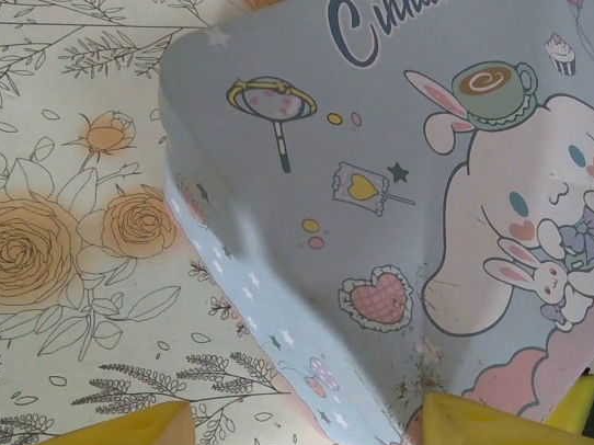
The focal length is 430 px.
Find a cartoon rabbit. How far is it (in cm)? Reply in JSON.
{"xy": [566, 306], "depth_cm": 11.8}
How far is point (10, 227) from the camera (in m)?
0.146
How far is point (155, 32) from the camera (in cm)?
18.5
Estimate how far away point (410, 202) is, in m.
0.112
